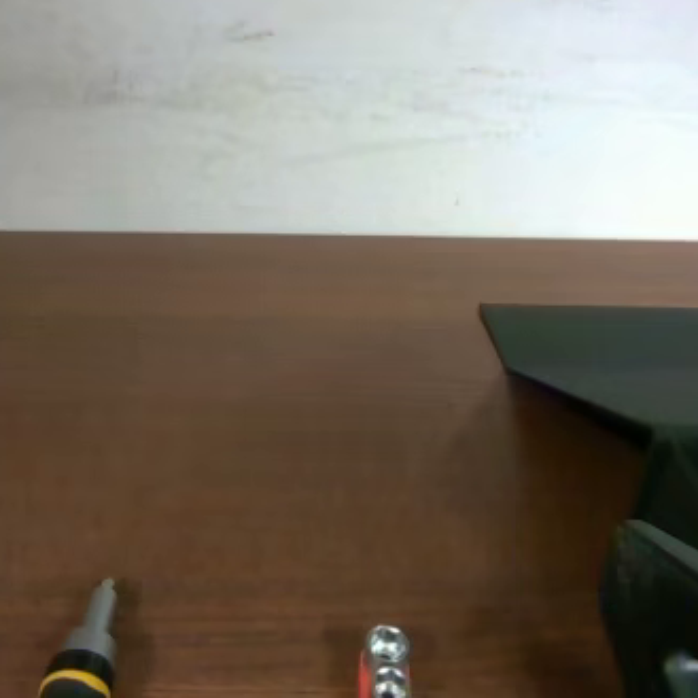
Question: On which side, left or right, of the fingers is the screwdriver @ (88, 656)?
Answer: left

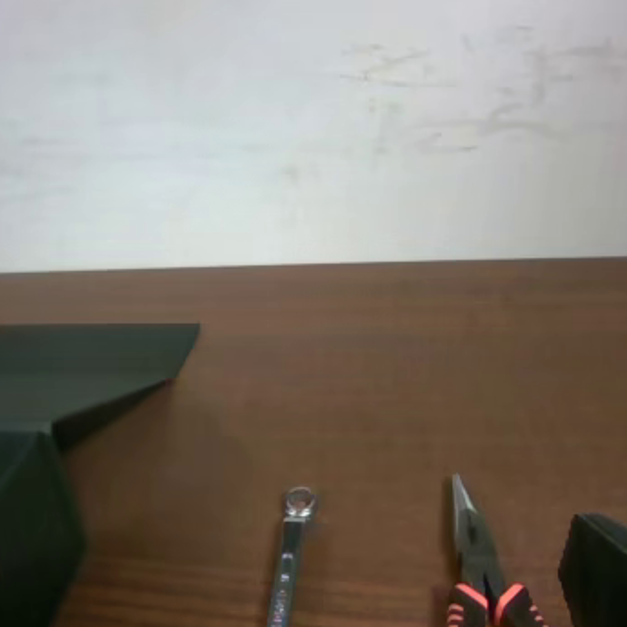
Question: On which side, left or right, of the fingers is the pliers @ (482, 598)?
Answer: right

